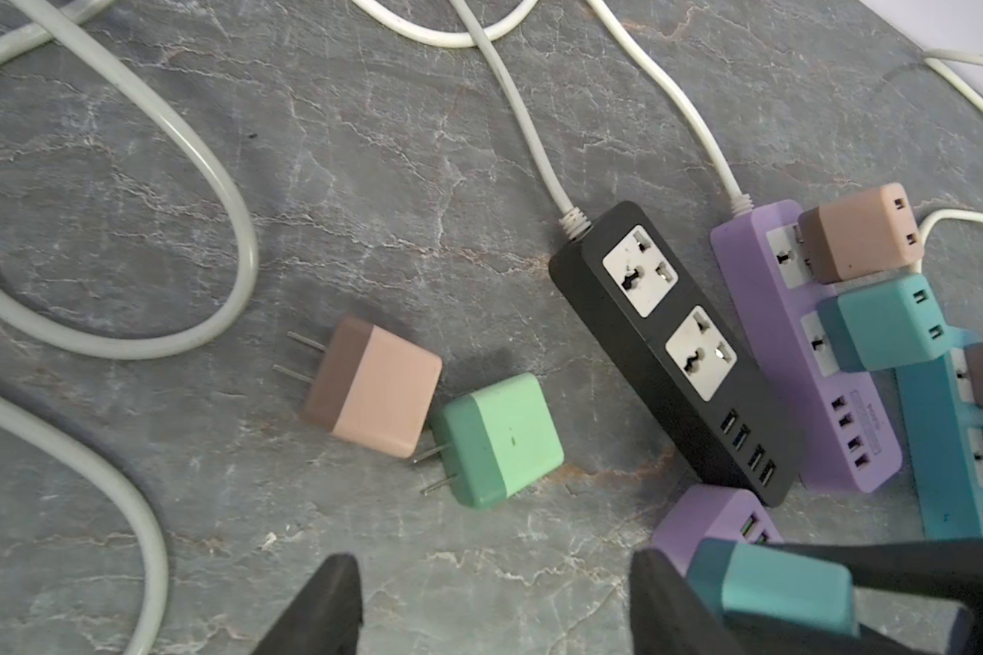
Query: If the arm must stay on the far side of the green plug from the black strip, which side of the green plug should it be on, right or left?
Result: left
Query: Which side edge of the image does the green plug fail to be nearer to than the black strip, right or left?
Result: right
